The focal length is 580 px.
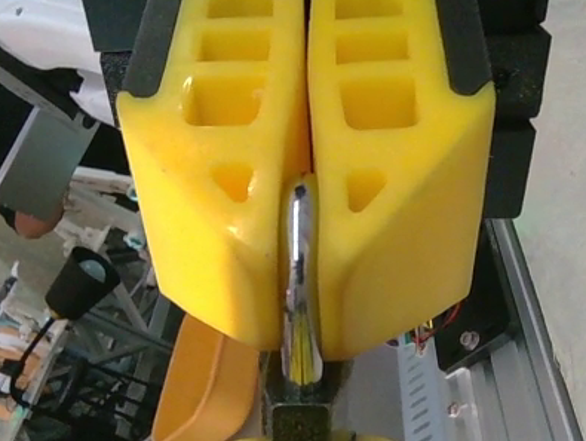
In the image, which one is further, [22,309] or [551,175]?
[22,309]

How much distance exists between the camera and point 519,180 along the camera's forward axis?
140 mm

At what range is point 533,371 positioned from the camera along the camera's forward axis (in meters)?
0.360

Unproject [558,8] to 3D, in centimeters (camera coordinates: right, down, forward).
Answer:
(24.6, -19.6, 54.8)

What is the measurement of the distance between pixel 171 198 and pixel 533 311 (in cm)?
36.2

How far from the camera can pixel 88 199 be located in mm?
1348

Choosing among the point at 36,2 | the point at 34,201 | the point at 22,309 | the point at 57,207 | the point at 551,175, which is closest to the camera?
the point at 36,2

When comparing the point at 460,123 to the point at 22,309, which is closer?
the point at 460,123

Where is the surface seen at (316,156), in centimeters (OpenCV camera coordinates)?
(0.3, -0.8, 7.5)

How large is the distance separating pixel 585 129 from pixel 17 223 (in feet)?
3.365

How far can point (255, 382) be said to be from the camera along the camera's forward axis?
0.683 m

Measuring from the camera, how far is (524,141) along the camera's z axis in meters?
0.136

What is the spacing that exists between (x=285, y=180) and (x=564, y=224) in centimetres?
37.8

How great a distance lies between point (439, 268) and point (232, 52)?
46 mm

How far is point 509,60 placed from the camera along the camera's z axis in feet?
0.429

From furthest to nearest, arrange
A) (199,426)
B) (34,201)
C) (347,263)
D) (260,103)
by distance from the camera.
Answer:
(34,201), (199,426), (260,103), (347,263)

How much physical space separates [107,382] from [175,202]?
366.0 cm

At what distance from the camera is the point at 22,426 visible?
9.663 ft

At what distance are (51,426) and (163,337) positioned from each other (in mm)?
834

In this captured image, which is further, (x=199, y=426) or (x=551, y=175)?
(x=199, y=426)

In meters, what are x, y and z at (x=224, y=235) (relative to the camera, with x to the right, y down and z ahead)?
(-0.008, 0.002, 0.068)

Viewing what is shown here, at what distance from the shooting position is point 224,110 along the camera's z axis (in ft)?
0.281

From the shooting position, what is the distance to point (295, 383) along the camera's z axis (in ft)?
0.236
